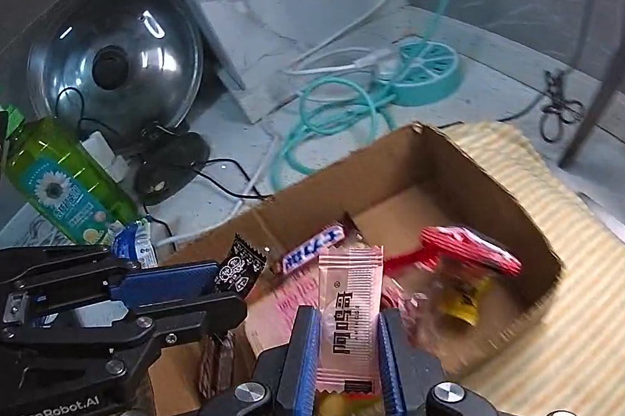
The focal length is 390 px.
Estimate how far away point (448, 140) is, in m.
0.259
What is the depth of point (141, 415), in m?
0.066
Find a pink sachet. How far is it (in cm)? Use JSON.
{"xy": [349, 317], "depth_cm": 11.9}
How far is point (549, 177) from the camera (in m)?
0.306
